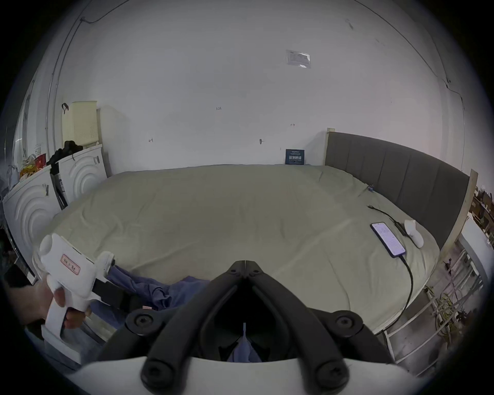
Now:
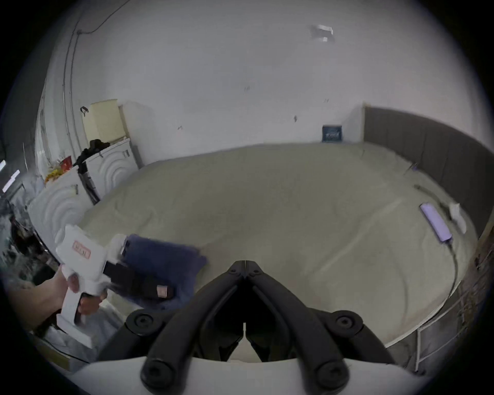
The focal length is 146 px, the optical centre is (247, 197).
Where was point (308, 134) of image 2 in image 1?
[272, 156]
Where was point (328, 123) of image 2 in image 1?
[292, 147]
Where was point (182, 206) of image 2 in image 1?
[145, 220]
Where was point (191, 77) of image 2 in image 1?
[168, 91]
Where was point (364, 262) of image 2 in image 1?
[306, 275]
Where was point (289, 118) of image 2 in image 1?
[255, 140]
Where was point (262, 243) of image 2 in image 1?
[213, 257]
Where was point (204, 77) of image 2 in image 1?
[181, 92]
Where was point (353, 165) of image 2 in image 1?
[307, 188]
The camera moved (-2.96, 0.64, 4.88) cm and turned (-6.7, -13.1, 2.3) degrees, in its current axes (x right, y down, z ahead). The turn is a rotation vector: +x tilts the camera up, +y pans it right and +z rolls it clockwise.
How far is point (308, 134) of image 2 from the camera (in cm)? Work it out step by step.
Same point in image 1: (272, 156)
Lens distortion: too large to triangulate
Estimated depth ≈ 104.0 cm
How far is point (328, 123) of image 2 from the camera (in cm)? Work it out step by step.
Same point in image 1: (292, 147)
Lens distortion: too large to triangulate
Estimated depth ≈ 96.2 cm
